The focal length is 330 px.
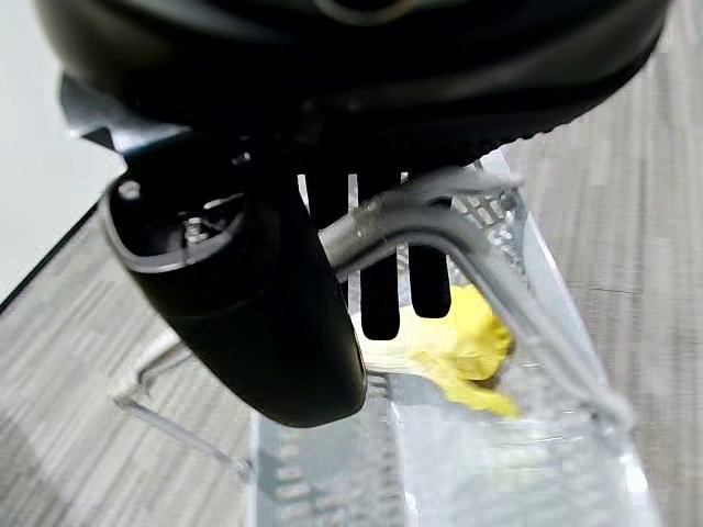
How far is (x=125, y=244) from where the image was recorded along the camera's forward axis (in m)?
0.055

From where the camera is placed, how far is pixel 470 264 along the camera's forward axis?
4.03 inches

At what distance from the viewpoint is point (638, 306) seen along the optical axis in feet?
2.039

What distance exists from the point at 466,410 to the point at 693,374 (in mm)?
486

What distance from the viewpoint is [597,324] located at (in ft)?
2.102

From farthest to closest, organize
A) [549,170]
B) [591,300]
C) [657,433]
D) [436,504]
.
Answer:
[549,170]
[591,300]
[657,433]
[436,504]

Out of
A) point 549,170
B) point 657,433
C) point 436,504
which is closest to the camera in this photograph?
point 436,504

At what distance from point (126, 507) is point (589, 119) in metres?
1.715

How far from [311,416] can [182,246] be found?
0.161 feet

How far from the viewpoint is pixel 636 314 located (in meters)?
0.617

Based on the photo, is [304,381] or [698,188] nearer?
[304,381]

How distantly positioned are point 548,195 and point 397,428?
2.576 ft

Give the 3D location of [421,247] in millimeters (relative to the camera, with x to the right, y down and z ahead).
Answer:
(23, -9, 108)

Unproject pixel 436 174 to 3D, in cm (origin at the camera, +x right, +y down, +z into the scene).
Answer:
(2.3, -2.7, 8.9)

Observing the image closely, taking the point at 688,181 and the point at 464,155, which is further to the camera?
the point at 688,181

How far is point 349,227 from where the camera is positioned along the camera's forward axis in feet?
0.294

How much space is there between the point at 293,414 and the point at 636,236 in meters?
0.878

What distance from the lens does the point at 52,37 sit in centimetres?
4.6

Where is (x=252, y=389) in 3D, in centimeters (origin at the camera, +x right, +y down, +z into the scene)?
(-2.1, 2.4, 7.0)

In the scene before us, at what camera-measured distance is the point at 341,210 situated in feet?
0.340

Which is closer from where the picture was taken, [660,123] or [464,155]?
[464,155]

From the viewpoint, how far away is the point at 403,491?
0.311 meters

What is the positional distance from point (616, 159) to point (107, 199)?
107.0cm
